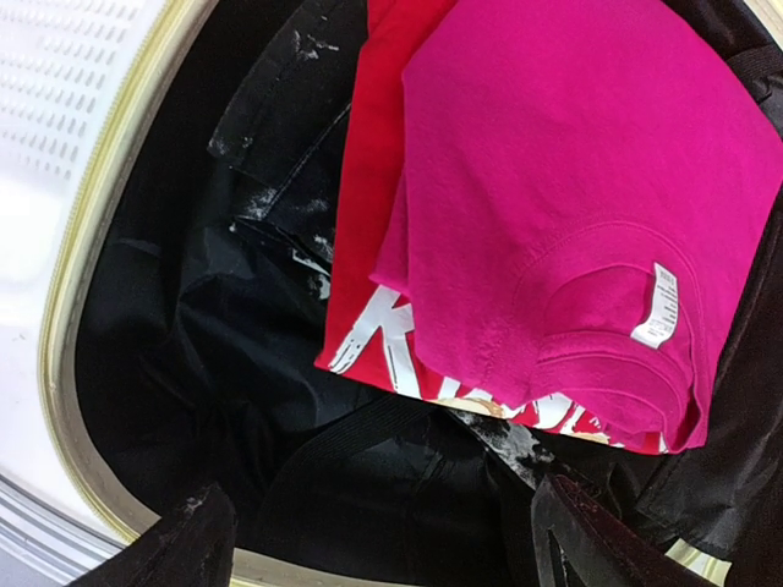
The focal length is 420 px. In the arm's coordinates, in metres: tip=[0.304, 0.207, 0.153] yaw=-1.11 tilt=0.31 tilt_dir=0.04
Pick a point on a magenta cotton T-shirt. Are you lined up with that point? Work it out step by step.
Magenta cotton T-shirt: at (593, 171)
Where the gripper would land: (360, 390)
Error right in the picture ≈ 0.103 m
Error up in the picture ≈ 0.090 m
Picture right, in the arm's axes = (cos(yaw), sin(yaw)) = (cos(-1.11), sin(-1.11)) = (0.445, -0.896)
Picture up, in the arm's axes = (-sin(yaw), cos(yaw)) = (0.896, 0.445)
Move = error right · picture right + error up · picture up = 0.103 · (0.445, -0.896) + 0.090 · (0.896, 0.445) = (0.126, -0.052) m
Target = tip + move = (0.304, 0.207) + (0.126, -0.052) = (0.430, 0.155) m
Distance to move = √(0.126² + (-0.052)²) = 0.136 m
Lined up (within 0.02 m)? 0.136 ≥ 0.02, so no
